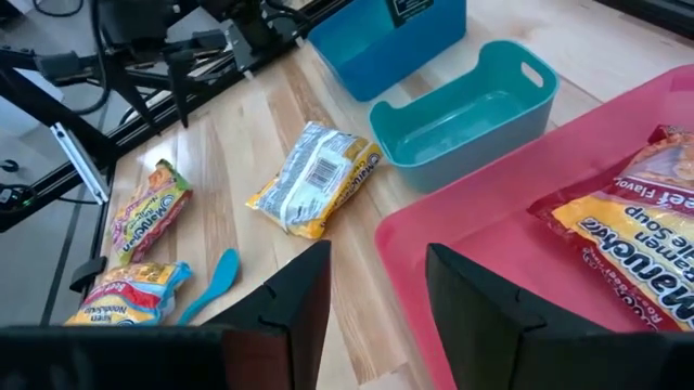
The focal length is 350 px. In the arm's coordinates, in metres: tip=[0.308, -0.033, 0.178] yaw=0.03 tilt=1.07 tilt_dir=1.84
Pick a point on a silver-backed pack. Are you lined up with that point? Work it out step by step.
Silver-backed pack: pixel (315, 178)
Spot straight below the gripper: (470, 374)
Gap right in the image ≈ -0.111 m
Gap up in the image ≈ 0.186 m
Image right, in the arm's axes = (cos(yaw), sin(yaw)) = (cos(0.03), sin(0.03)) = (1.000, 0.030)
Image up, in the arm's axes = (-sin(yaw), cos(yaw)) = (-0.030, 1.000)
Move = gap right × image right + gap up × image up = -0.111 × (1.000, 0.030) + 0.186 × (-0.030, 1.000) = (-0.117, 0.183) m
Goal = tip + move = (0.308, -0.033) + (-0.117, 0.183) = (0.191, 0.150) m
Length of the move = √((-0.117)² + 0.183²) = 0.217 m
Lined up (within 0.02 m)? 0.217 ≥ 0.02, so no
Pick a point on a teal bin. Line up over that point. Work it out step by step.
Teal bin: pixel (466, 108)
Spot straight below the gripper: (470, 374)
Gap right in the image ≈ 0.051 m
Gap up in the image ≈ 0.252 m
Image right, in the arm's axes = (cos(yaw), sin(yaw)) = (cos(0.03), sin(0.03)) = (1.000, 0.030)
Image up, in the arm's axes = (-sin(yaw), cos(yaw)) = (-0.030, 1.000)
Move = gap right × image right + gap up × image up = 0.051 × (1.000, 0.030) + 0.252 × (-0.030, 1.000) = (0.043, 0.254) m
Goal = tip + move = (0.308, -0.033) + (0.043, 0.254) = (0.351, 0.221) m
Length of the move = √(0.043² + 0.254²) = 0.258 m
Already lined up (within 0.02 m)? 0.258 ≥ 0.02, so no
